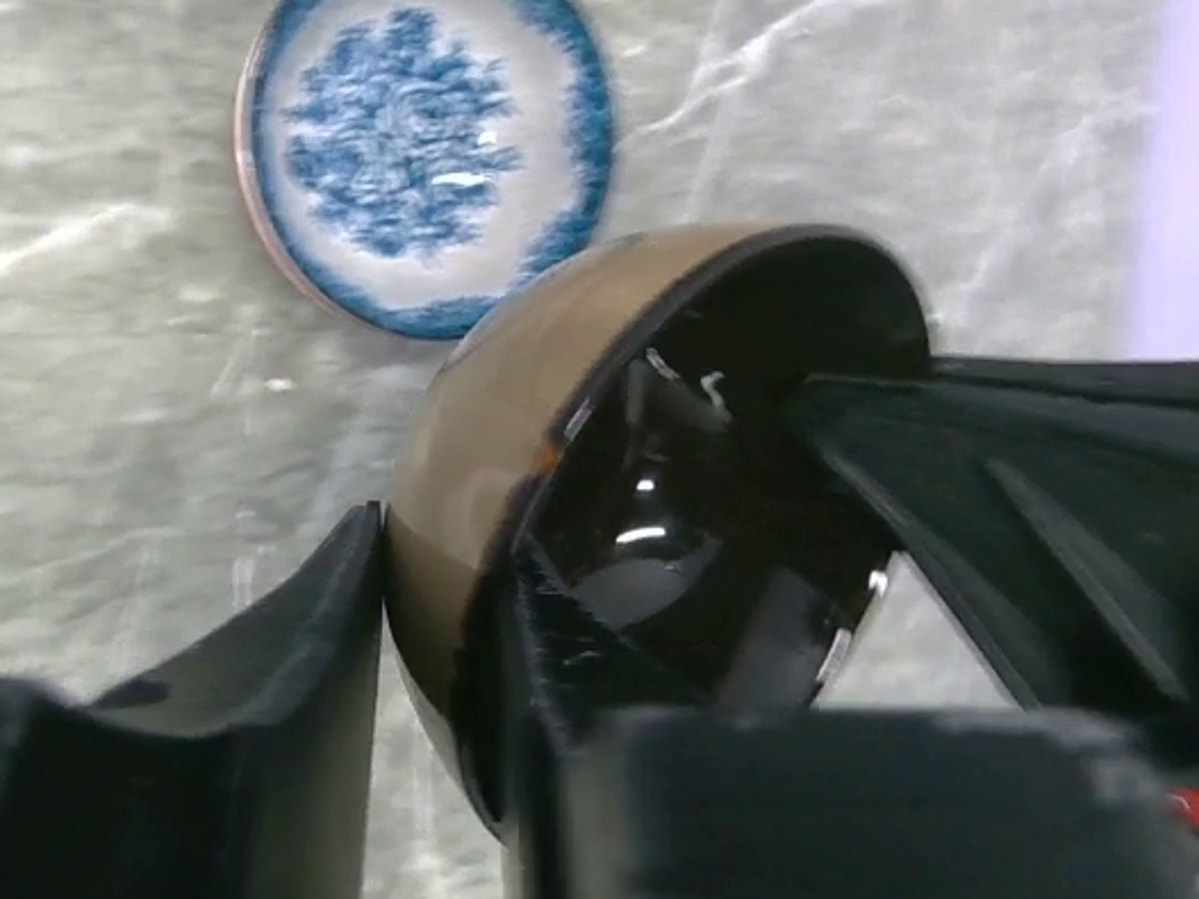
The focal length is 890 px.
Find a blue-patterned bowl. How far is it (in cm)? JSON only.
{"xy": [424, 114], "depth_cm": 30.5}
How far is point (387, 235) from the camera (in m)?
0.306
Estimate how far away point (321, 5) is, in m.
0.254
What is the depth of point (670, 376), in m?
0.198
